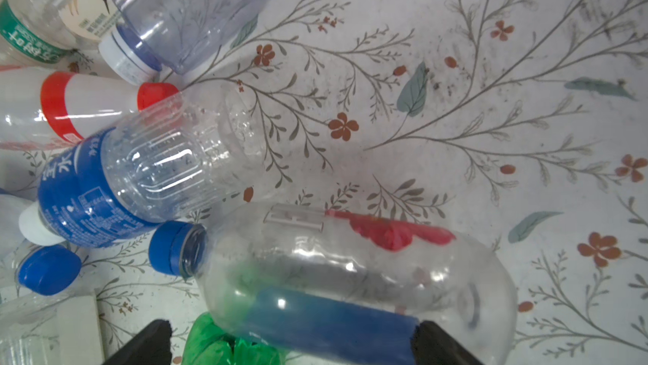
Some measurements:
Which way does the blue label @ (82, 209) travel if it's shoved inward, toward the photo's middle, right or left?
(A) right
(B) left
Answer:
(A)
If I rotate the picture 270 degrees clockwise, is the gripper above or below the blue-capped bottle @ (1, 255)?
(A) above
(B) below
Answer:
(A)
